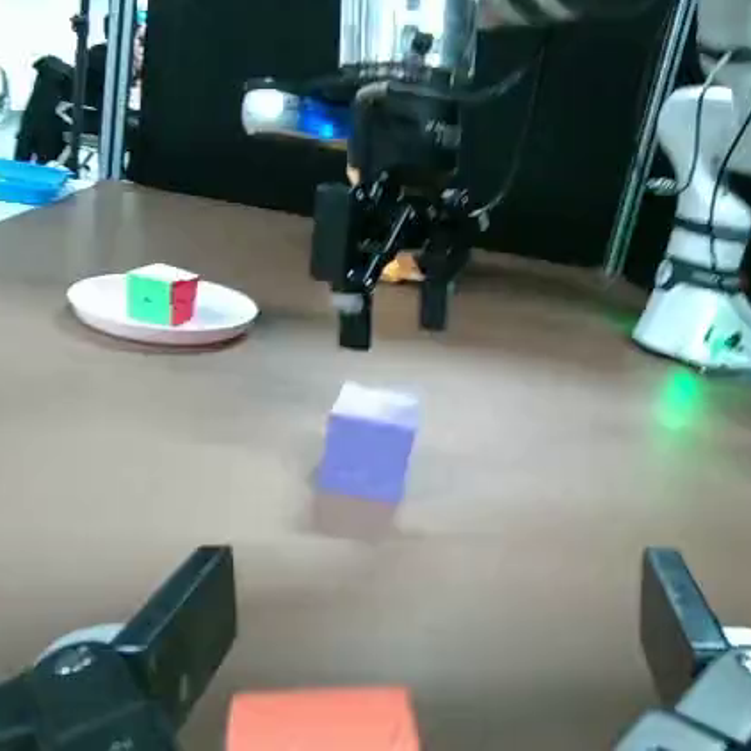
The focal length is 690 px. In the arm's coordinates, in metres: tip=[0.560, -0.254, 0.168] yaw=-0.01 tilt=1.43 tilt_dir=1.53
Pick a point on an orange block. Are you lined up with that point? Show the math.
Orange block: pixel (324, 725)
Going straight down, the gripper lands: below the picture
Error right in the picture ≈ -0.023 m
Error up in the picture ≈ 0.050 m
Picture right, in the arm's axes = (cos(yaw), sin(yaw)) = (cos(-0.01), sin(-0.01)) = (1.000, -0.010)
Picture up, in the arm's axes = (-sin(yaw), cos(yaw)) = (0.010, 1.000)
Move = error right × picture right + error up × picture up = -0.023 × (1.000, -0.010) + 0.050 × (0.010, 1.000) = (-0.022, 0.050) m
New position = tip + move = (0.560, -0.254) + (-0.022, 0.050) = (0.538, -0.204) m
Distance to move = √((-0.022)² + 0.050²) = 0.055 m
Lined up (within 0.02 m)? 0.055 ≥ 0.02, so no
